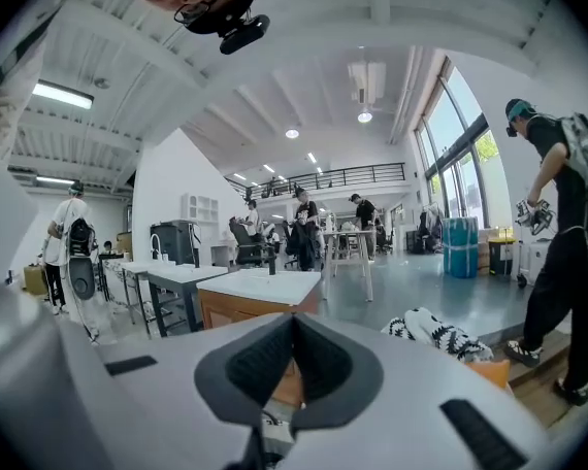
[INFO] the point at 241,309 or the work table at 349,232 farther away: the work table at 349,232
